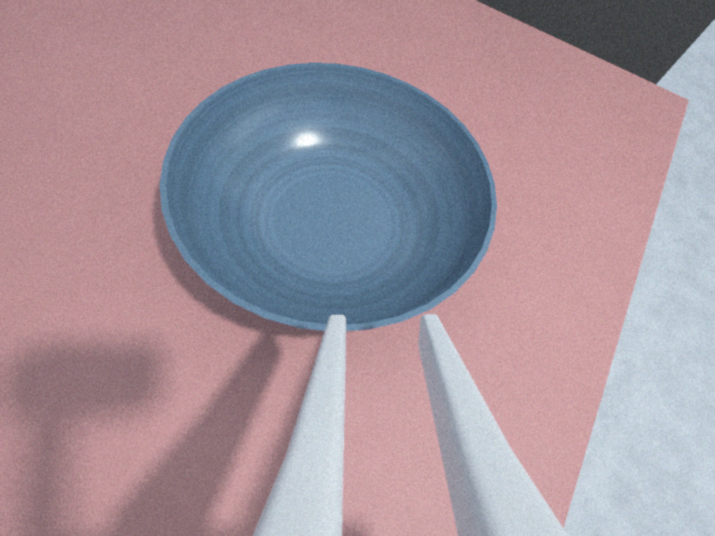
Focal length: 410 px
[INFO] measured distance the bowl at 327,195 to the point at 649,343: 105.9 centimetres
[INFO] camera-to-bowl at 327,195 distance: 26.5 centimetres
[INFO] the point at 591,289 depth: 26.1 centimetres
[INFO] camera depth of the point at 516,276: 25.9 centimetres
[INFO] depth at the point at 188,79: 30.3 centimetres
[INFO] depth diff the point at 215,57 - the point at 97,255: 8.6 centimetres
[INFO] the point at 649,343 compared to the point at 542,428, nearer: the point at 542,428
